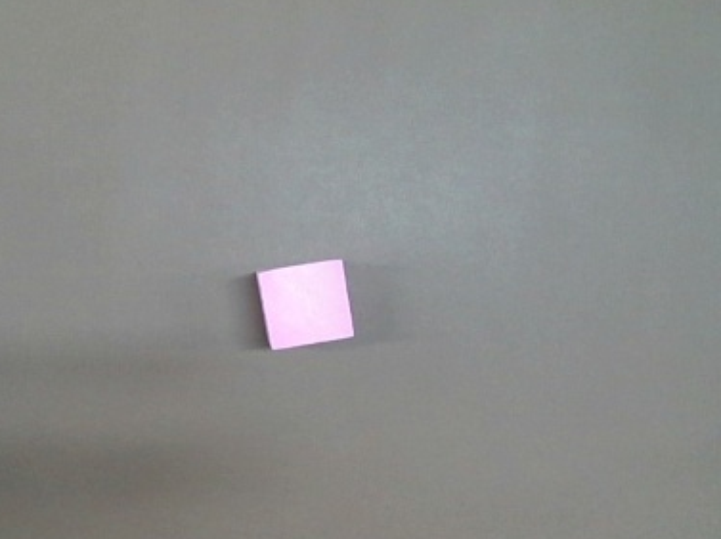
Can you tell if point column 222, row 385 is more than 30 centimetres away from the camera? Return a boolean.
true

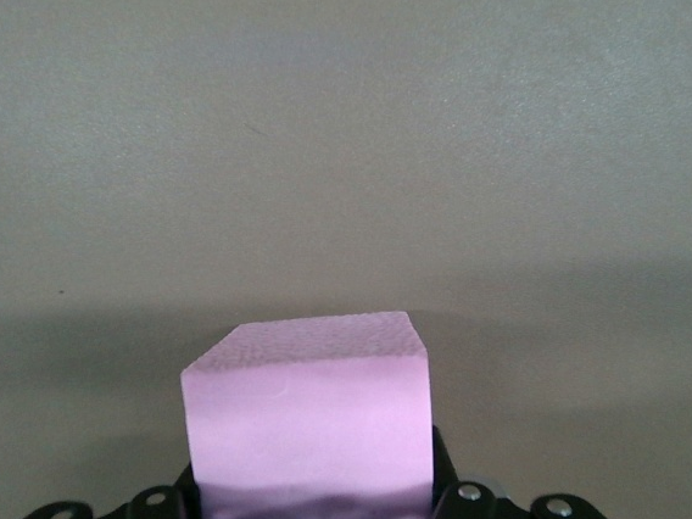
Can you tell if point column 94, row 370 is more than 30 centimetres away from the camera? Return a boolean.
false

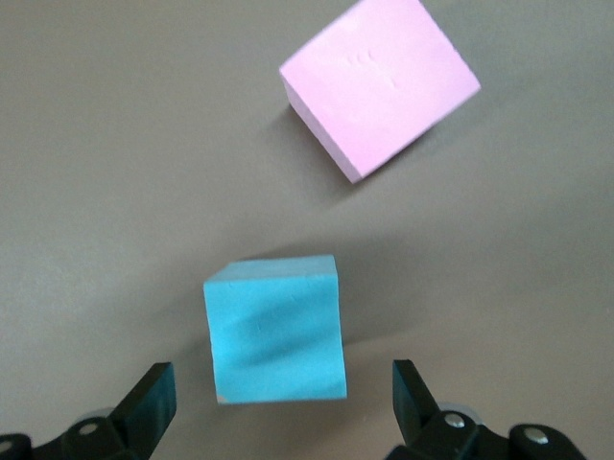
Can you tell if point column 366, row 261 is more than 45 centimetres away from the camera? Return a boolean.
false

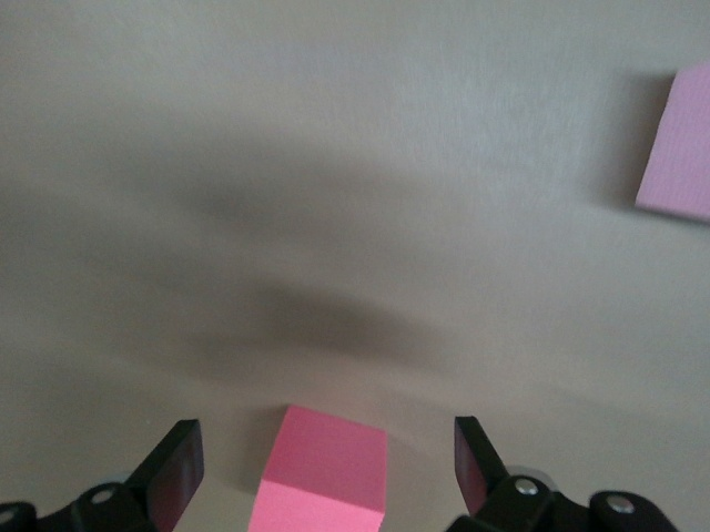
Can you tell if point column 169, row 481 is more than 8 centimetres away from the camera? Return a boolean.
true

